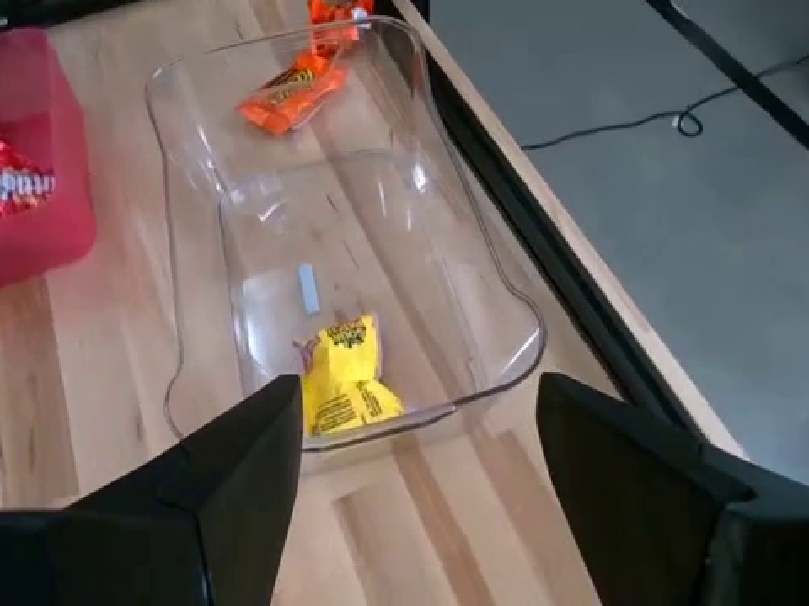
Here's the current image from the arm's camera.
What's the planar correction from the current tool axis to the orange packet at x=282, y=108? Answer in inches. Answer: The sideways and vertical offset from the gripper's axis to the orange packet at x=282, y=108 is 3.4 inches to the left and 1.9 inches up.
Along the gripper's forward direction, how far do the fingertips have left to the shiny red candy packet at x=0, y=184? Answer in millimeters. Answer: Approximately 298 millimeters.
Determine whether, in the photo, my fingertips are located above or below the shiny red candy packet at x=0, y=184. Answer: In the photo, the fingertips are below the shiny red candy packet at x=0, y=184.
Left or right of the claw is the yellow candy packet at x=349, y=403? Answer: left
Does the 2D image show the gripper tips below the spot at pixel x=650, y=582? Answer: No.
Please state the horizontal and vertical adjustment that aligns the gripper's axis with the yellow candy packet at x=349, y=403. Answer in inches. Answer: It's 1.0 inches to the left and 4.2 inches down in the gripper's frame.
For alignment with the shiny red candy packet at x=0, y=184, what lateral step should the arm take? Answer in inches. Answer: About 11.1 inches to the left, I think.
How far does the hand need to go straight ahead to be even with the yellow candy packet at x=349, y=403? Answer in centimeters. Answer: 17.3 centimeters or so.
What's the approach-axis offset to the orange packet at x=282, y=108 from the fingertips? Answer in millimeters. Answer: Looks like 368 millimeters.
